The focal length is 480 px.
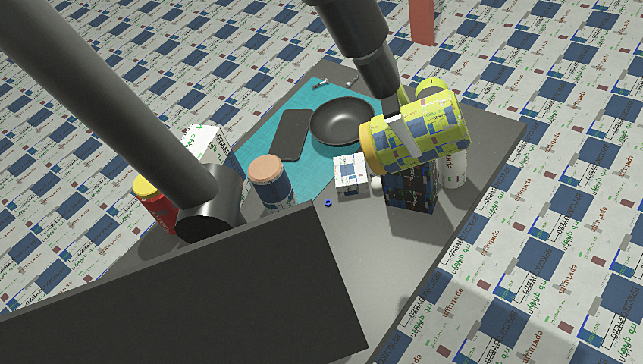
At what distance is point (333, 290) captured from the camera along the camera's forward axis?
1.611 feet

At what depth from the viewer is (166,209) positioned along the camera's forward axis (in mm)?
910

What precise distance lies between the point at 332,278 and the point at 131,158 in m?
0.322

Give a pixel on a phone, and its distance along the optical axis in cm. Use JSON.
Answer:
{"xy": [290, 134], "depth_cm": 107.4}

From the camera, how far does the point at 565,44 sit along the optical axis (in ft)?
7.456

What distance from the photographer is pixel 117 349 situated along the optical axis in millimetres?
454

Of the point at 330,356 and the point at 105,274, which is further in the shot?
the point at 105,274

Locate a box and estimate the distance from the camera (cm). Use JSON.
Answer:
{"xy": [351, 174], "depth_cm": 93.2}

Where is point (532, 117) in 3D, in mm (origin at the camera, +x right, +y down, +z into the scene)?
(898, -273, 2040)

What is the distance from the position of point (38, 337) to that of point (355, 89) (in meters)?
0.874

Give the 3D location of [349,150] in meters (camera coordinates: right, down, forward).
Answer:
(0.059, -0.067, 1.018)

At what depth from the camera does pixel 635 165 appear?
1794 millimetres

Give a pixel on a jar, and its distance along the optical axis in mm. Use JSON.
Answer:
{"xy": [427, 129], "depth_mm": 585}

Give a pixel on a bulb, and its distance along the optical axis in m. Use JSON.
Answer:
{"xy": [375, 183], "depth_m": 0.919}

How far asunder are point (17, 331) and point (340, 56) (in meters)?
2.359

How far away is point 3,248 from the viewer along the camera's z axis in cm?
223.2

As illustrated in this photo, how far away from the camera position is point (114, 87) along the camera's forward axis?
0.564 metres

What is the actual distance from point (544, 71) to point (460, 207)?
1.618 metres

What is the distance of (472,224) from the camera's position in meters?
1.790

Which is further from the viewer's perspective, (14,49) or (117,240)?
(117,240)

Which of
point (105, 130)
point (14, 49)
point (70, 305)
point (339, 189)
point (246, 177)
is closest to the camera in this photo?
point (70, 305)
